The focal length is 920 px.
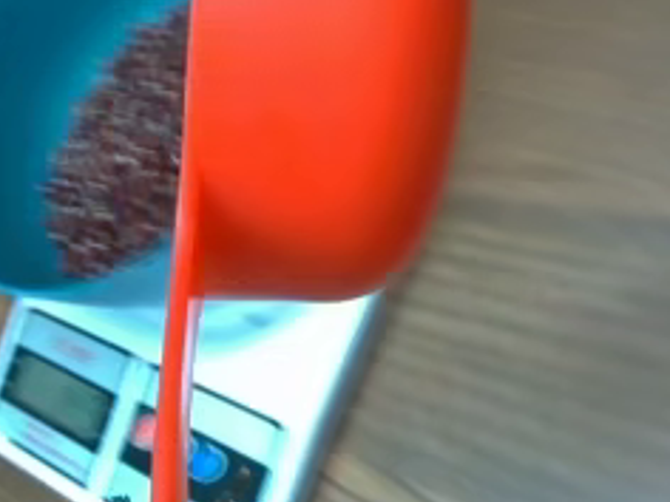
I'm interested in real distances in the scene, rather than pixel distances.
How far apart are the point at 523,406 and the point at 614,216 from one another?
0.069 m

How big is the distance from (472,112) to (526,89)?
0.020 meters

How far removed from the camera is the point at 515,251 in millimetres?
326

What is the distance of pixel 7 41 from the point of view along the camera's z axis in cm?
35.2

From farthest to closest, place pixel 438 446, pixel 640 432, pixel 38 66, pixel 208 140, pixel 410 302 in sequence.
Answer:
pixel 38 66, pixel 410 302, pixel 438 446, pixel 640 432, pixel 208 140

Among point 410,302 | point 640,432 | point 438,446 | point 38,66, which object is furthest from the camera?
point 38,66

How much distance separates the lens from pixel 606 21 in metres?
0.341

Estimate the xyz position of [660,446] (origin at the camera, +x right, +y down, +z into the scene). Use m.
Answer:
(0.093, 0.057, 0.286)

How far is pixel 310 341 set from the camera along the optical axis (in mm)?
320

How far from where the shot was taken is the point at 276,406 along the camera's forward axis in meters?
0.317

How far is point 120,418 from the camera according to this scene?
347 mm

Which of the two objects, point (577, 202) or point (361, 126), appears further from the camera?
point (577, 202)

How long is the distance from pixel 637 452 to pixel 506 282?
0.222ft

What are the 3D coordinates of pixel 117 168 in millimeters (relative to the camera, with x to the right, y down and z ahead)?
(-81, -30, 334)

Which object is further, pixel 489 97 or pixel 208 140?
pixel 489 97

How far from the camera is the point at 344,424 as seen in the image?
0.330 metres

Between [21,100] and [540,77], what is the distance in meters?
0.201

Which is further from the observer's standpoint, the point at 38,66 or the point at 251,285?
the point at 38,66

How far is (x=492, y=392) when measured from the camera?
0.312 meters

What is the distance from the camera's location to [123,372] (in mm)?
350

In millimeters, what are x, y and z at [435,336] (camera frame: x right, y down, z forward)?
(33, 29, 327)

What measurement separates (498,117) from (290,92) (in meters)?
0.258

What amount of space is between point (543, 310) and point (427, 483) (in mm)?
68
